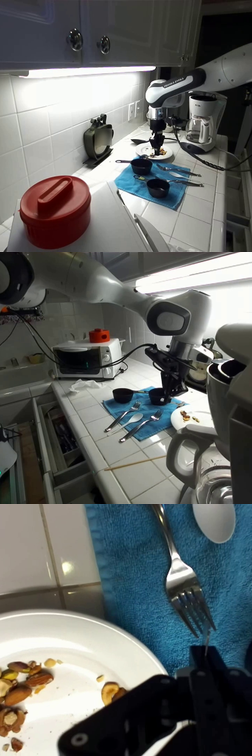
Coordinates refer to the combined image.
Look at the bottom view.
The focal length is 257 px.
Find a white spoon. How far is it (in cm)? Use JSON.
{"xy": [217, 522], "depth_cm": 21.0}
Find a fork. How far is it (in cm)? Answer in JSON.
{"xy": [184, 582], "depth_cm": 21.9}
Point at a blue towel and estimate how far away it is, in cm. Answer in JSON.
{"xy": [138, 574], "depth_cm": 20.8}
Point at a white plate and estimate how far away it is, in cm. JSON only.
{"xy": [47, 625], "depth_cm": 18.9}
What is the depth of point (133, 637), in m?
0.201
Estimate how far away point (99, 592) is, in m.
0.212
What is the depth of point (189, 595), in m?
0.222
